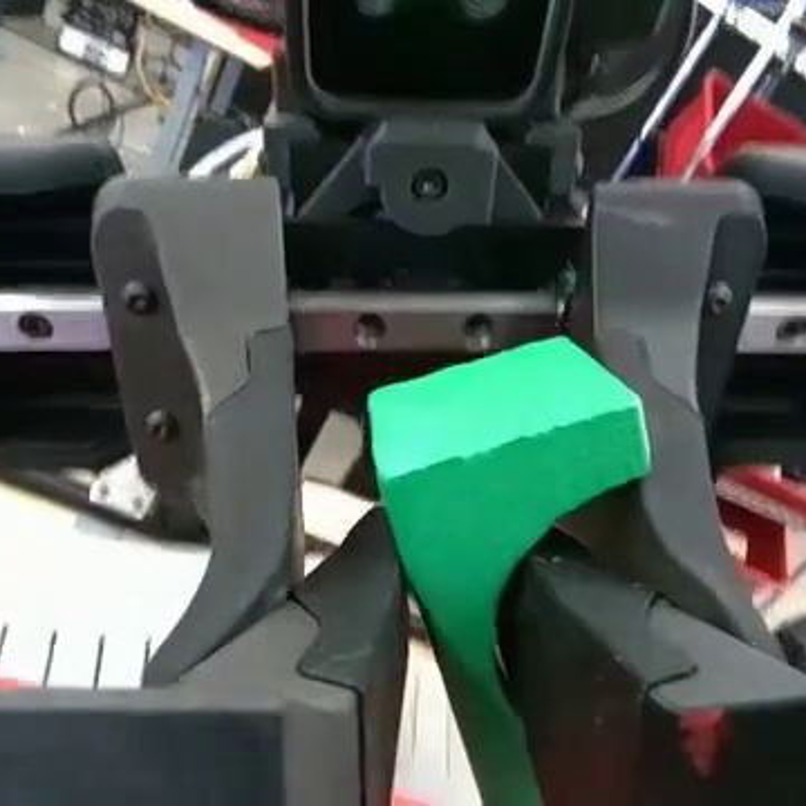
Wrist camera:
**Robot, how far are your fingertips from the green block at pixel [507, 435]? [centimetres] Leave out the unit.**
2.8

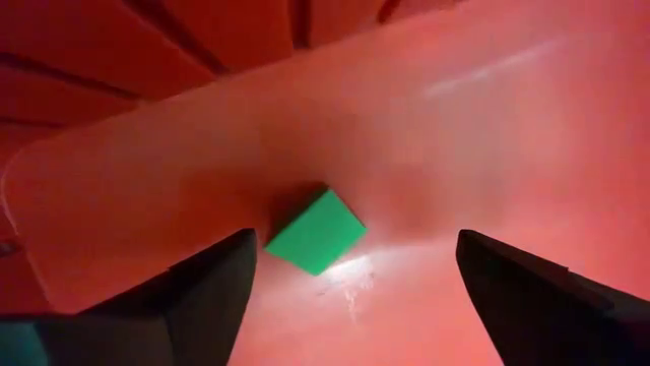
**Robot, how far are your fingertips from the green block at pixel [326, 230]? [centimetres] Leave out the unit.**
2.4

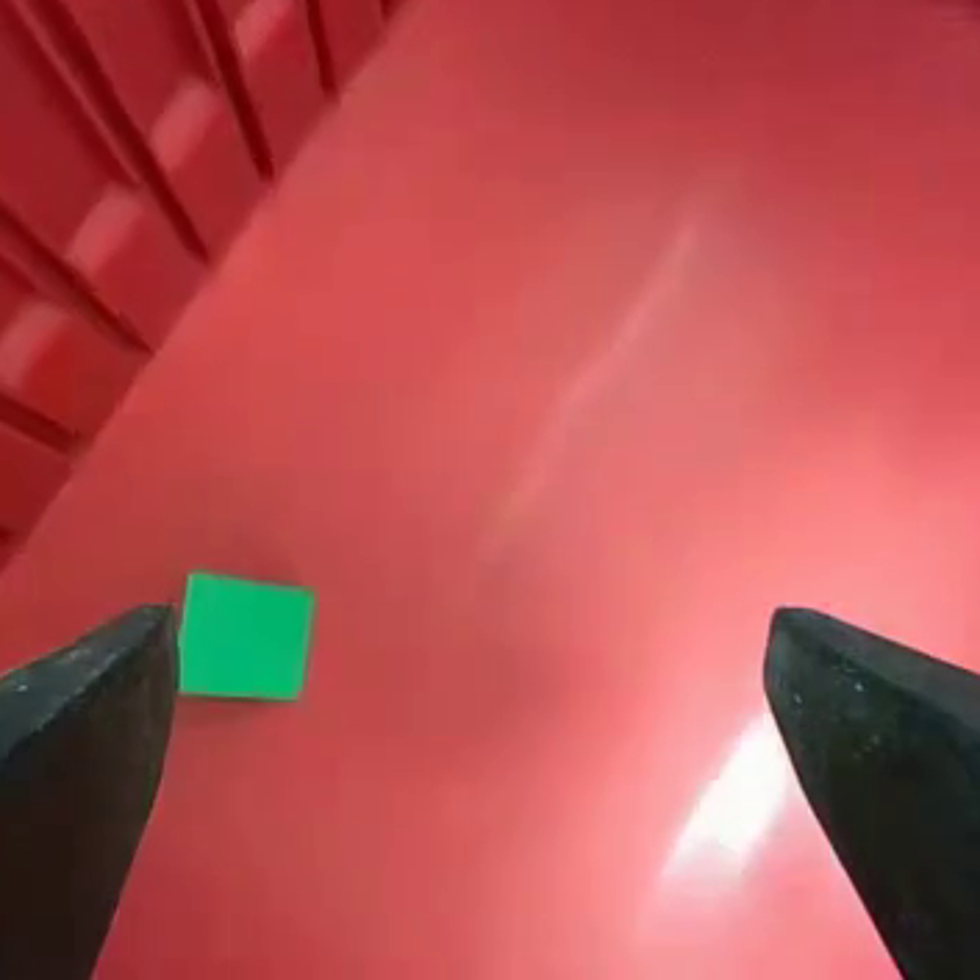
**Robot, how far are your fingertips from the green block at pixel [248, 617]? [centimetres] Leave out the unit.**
14.2

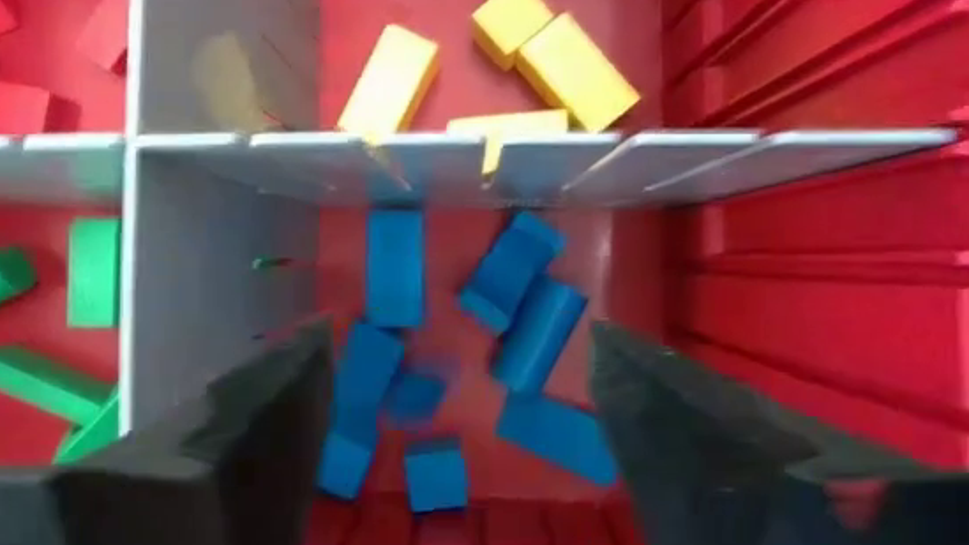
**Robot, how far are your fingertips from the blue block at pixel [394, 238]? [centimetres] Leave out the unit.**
19.2

